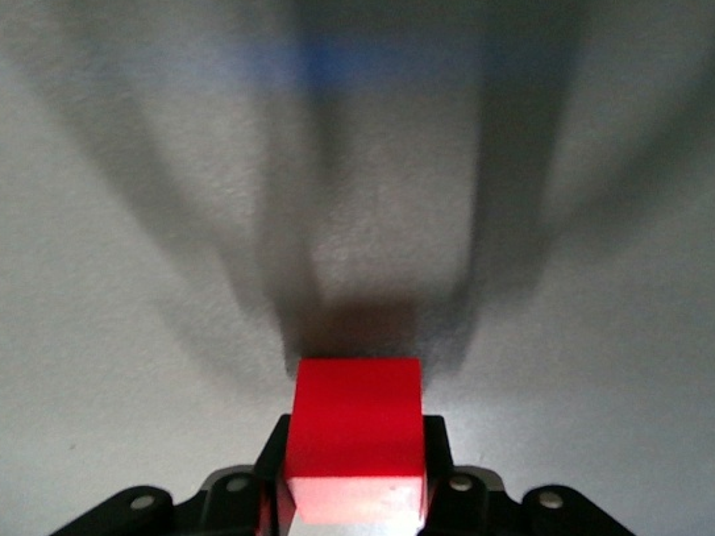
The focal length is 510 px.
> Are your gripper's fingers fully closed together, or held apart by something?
Held apart by a block.
> Next, the distance between the red cube at 356,439 and point 340,329.
Close to 0.029 metres.
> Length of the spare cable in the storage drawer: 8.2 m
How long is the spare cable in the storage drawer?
The spare cable is 8.2 m long.
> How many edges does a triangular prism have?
A triangular prism has nine edges.
> What's the distance from my viewpoint to point 582,491?
I'd estimate 0.239 metres.
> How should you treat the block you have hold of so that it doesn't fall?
Keep a steady, firm grip.
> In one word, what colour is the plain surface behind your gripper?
Grey.
